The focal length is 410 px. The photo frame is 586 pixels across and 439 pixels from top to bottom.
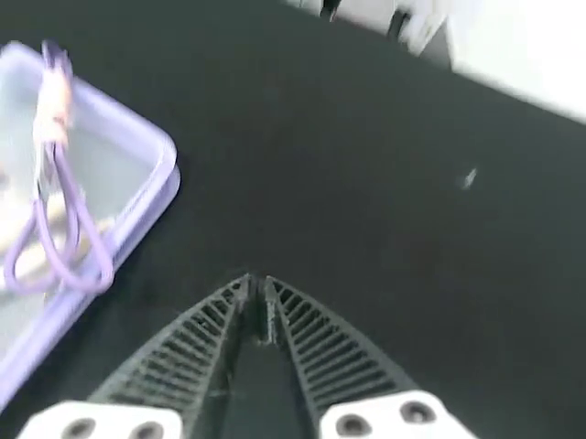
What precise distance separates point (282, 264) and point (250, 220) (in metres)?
0.035

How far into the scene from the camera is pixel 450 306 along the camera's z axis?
27.3 cm

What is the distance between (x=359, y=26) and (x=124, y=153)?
0.259m

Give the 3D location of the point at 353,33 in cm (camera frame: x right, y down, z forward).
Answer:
(6.3, -17.1, 39.1)

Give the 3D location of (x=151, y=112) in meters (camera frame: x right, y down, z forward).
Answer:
(-0.093, -0.071, 0.286)

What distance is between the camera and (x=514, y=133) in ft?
1.247

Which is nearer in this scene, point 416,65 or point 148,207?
point 148,207

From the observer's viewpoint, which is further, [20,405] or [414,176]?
[414,176]

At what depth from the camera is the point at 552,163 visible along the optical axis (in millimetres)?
375

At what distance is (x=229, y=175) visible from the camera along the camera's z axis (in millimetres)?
277

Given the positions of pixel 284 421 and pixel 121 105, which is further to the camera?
pixel 121 105

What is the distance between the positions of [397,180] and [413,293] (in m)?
0.089

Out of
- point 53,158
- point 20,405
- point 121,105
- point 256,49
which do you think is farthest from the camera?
point 256,49

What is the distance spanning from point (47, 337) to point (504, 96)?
0.423 metres

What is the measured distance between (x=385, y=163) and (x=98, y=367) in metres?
0.234

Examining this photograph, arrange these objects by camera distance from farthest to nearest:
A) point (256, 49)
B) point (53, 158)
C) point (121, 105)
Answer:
point (256, 49)
point (121, 105)
point (53, 158)

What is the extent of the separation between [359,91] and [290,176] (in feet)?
0.383

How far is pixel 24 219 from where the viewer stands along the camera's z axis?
231mm

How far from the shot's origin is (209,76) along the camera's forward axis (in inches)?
12.45

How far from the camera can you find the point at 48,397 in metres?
0.192

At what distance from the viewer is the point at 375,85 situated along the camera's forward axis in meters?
0.362

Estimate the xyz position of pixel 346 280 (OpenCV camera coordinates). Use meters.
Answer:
(0.038, 0.041, 0.262)

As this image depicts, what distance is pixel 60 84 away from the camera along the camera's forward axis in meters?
0.258
